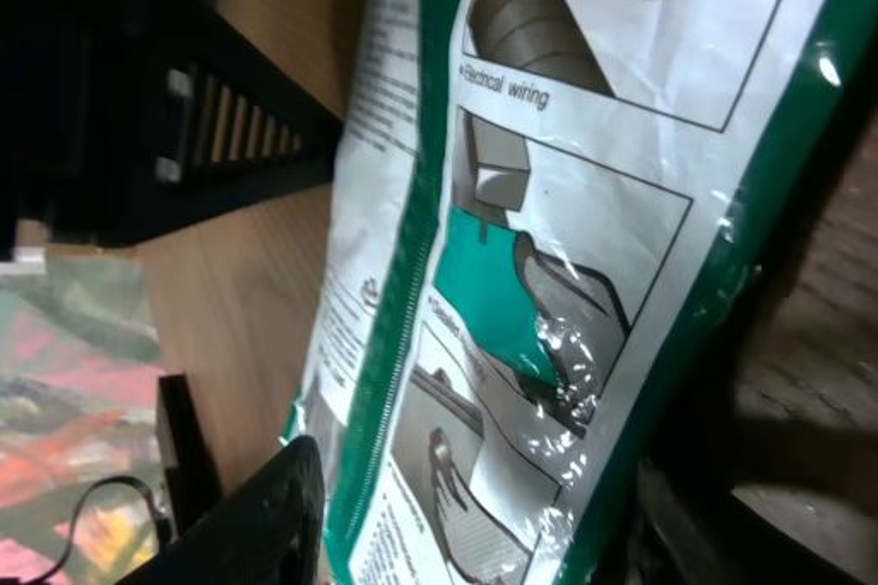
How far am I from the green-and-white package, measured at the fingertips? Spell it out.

seven centimetres

